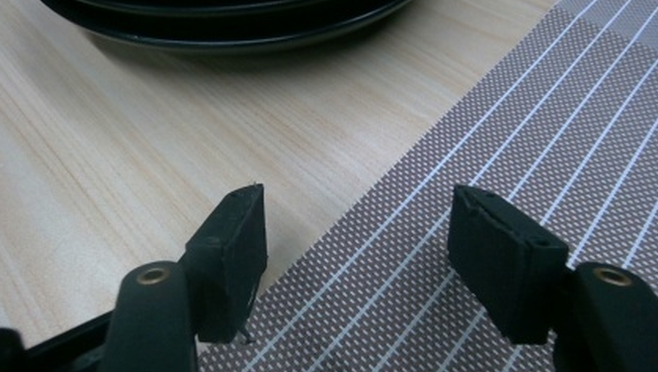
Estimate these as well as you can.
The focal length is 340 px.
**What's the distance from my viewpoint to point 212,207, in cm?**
11.8 cm

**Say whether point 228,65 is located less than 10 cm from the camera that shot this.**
no

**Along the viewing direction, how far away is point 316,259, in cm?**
10.8 cm

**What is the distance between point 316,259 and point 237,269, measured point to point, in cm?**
4.1 cm

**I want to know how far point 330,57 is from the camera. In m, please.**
0.155 m

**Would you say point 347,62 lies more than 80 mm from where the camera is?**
yes

